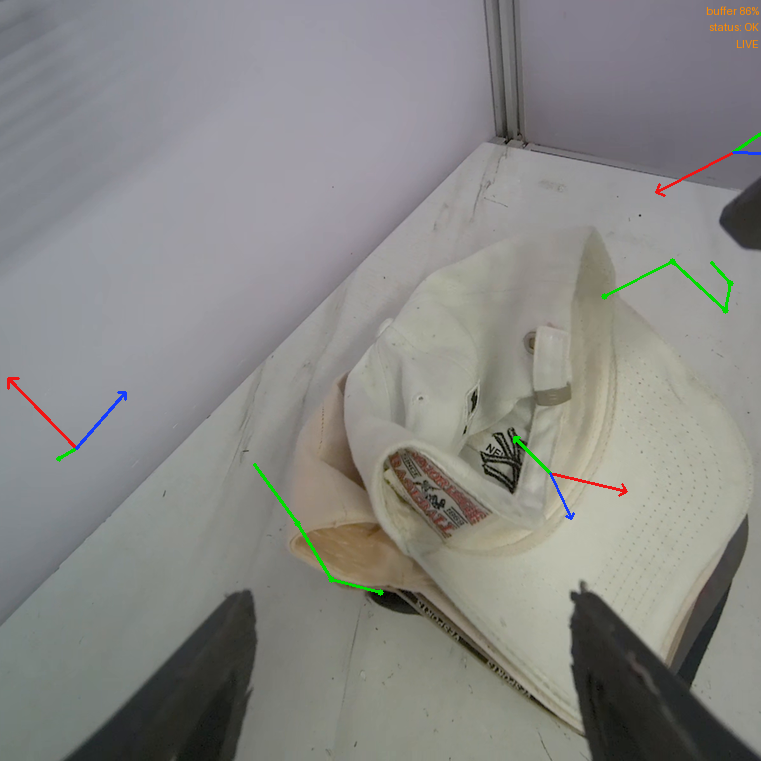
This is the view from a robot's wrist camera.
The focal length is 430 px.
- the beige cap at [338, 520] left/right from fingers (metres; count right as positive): -0.03
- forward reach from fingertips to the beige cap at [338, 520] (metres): 0.07
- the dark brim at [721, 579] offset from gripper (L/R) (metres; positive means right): 0.18
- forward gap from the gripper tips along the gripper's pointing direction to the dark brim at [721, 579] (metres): 0.11
